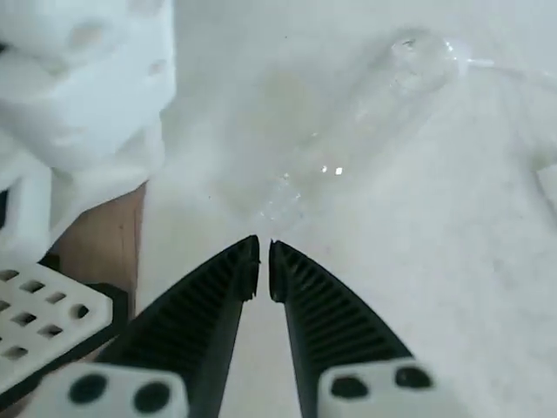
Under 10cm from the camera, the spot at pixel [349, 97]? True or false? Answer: False.
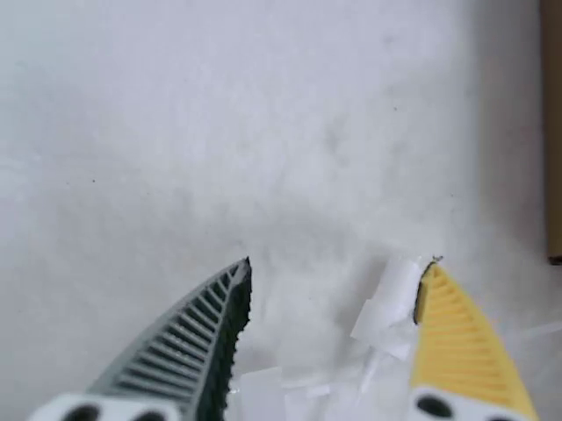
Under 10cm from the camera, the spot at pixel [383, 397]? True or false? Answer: False.
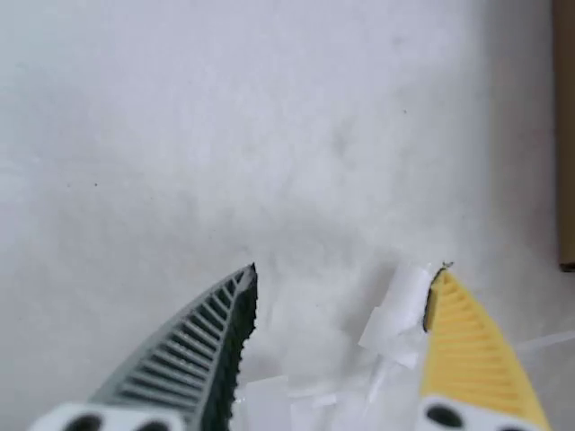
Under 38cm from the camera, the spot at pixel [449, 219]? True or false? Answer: True.
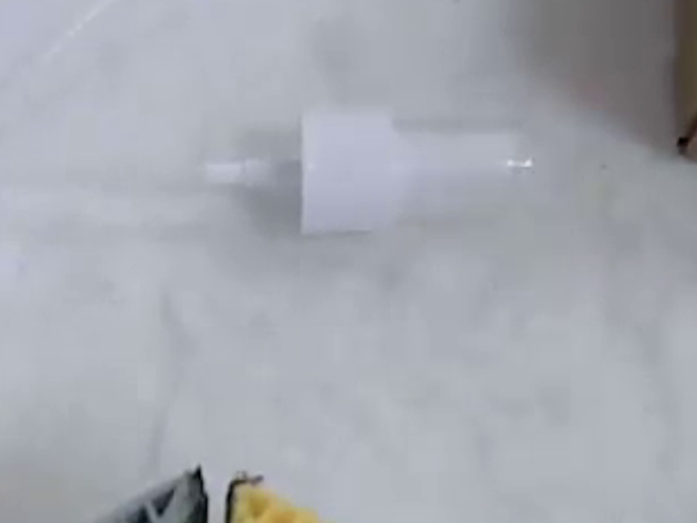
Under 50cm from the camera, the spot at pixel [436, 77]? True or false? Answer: True.
